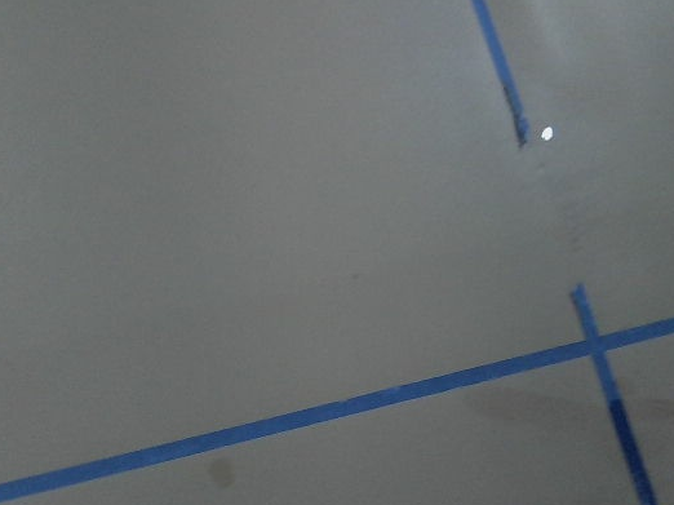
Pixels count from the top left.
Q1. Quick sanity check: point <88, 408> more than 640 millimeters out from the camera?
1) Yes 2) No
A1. 2) No

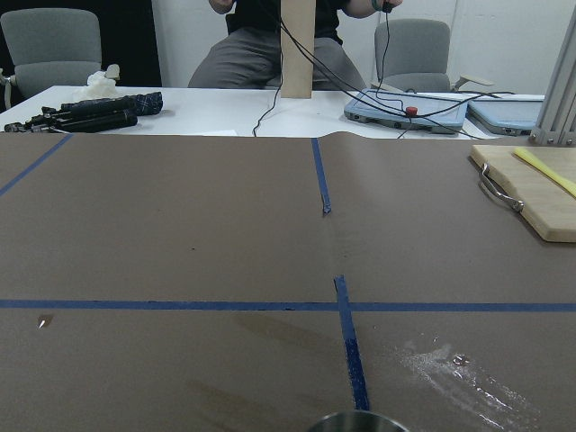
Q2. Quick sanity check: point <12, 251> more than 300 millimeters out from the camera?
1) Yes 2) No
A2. 1) Yes

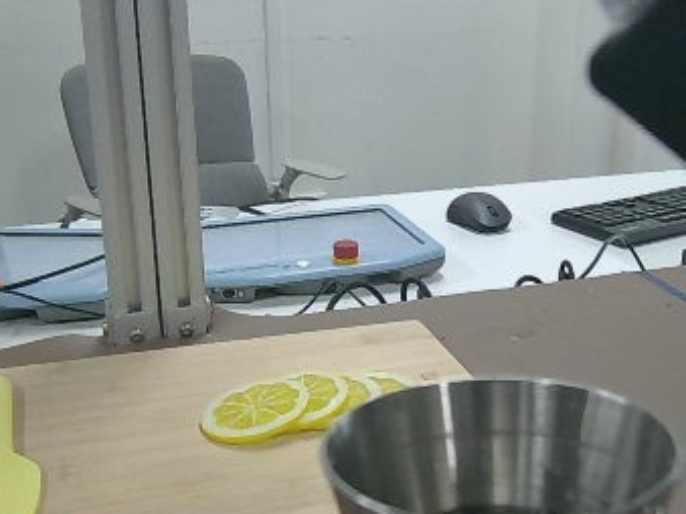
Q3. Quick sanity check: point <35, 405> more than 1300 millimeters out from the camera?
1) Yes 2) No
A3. 2) No

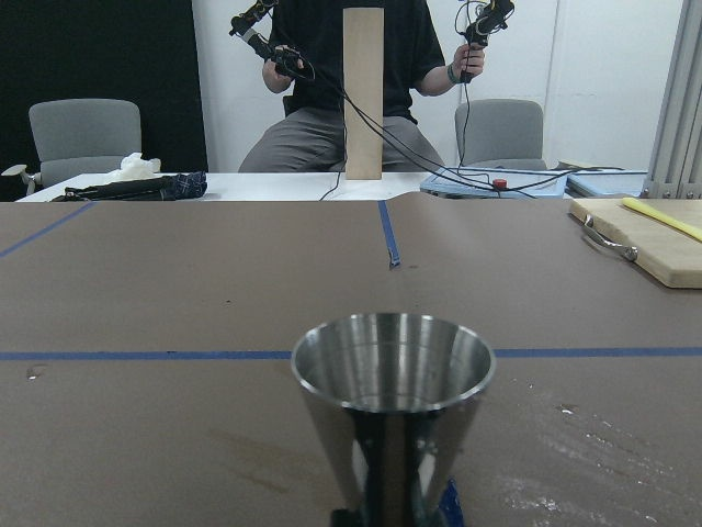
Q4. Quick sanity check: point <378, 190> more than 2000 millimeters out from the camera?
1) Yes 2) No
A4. 2) No

